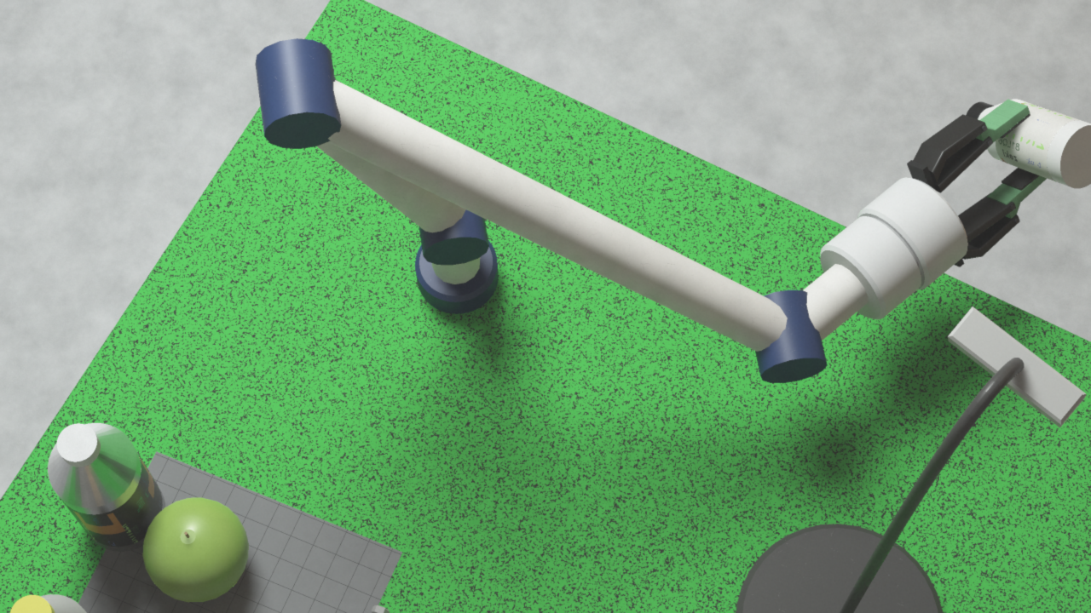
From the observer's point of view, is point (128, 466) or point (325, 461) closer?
point (128, 466)

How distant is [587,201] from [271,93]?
1.501 feet

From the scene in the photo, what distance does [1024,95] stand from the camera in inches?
109.43

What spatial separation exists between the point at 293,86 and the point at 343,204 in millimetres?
403

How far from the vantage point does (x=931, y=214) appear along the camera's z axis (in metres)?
1.623

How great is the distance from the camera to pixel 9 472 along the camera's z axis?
8.478 ft

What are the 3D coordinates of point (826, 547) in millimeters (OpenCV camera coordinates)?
(228, 196, 1663)

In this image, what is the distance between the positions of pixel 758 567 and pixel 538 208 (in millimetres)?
371

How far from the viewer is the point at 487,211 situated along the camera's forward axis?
1490 mm

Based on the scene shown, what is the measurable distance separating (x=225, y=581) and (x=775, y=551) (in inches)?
17.43

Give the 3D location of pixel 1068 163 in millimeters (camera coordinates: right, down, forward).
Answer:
(419, -114, 1638)

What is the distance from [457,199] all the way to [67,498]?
0.385 metres

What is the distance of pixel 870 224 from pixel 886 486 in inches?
8.99

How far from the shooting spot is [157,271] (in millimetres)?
1778

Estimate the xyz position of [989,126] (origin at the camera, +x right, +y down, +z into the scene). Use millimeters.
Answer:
(361, -147, 1662)

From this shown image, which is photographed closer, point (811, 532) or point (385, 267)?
point (811, 532)

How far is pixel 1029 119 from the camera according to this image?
1.669 m

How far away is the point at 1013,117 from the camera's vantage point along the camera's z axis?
1661 millimetres

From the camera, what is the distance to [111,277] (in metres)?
2.685

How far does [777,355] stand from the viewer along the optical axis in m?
1.595

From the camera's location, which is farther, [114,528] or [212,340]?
[212,340]
